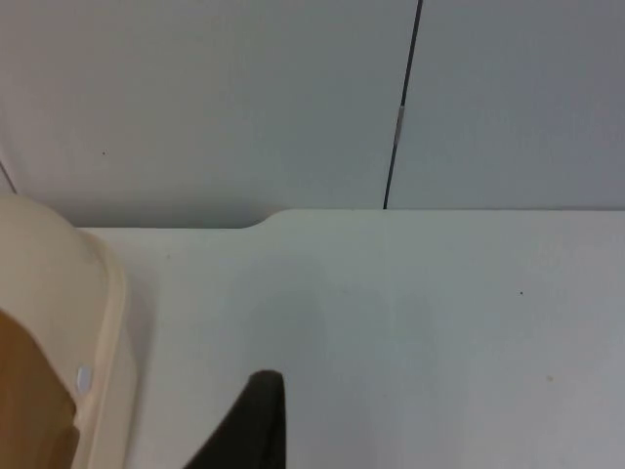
**Question:** Estimate the camera's range to pixel (197, 58). Round it.
**Answer:** 51 cm

**Question:** Estimate the camera's range to pixel (522, 255). Round it.
**Answer:** 62 cm

**Question:** Estimate the camera's range to the grey partition wall at (294, 98). Round it.
**Answer:** 54 cm

**Question:** Estimate the camera's range to pixel (214, 32). Round it.
**Answer:** 49 cm

**Question:** Estimate the camera's range to pixel (227, 221). Round it.
**Answer:** 68 cm

